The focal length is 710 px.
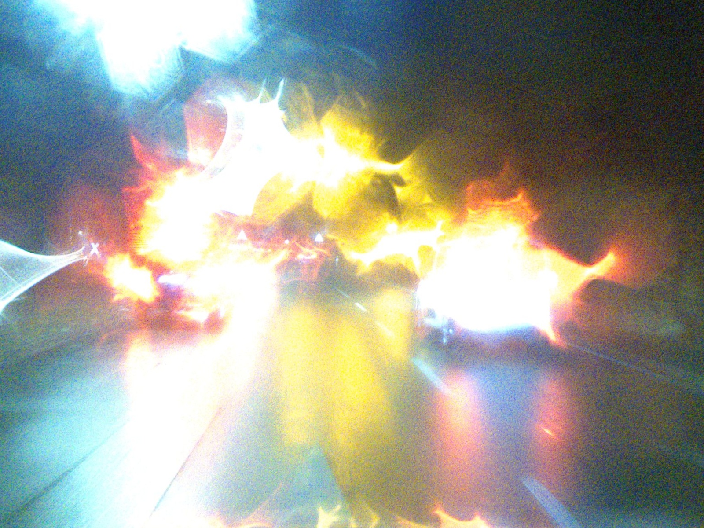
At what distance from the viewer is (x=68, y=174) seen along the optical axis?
154 ft

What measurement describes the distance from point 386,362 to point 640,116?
18.6 m

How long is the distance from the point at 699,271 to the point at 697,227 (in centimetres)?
74

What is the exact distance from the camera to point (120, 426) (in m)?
6.34

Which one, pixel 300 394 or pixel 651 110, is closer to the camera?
pixel 300 394

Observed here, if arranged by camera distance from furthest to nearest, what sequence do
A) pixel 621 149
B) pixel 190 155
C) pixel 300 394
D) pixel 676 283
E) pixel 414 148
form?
pixel 414 148
pixel 190 155
pixel 621 149
pixel 676 283
pixel 300 394

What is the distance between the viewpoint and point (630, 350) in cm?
1105

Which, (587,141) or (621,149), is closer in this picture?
(621,149)

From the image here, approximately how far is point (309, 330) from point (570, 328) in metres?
5.85

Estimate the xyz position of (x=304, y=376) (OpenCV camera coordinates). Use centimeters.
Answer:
(-59, 135, 891)

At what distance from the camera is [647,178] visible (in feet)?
69.1

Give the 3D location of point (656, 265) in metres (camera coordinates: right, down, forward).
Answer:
(5.49, 0.02, 12.86)

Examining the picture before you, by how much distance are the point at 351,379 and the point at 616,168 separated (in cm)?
1783

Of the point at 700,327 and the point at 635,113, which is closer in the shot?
the point at 700,327

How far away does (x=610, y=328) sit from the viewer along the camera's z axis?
13.5 m

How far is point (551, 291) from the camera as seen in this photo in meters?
11.1

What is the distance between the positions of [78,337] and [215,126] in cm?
1750

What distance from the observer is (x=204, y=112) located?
29.1m

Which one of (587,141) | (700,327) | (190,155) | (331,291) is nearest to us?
(700,327)

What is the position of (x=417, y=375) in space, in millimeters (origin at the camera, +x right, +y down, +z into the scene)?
(831, 1361, 9057)

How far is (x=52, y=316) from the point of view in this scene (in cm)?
1556

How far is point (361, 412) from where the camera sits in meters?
7.29

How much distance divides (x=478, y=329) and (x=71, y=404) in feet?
19.8
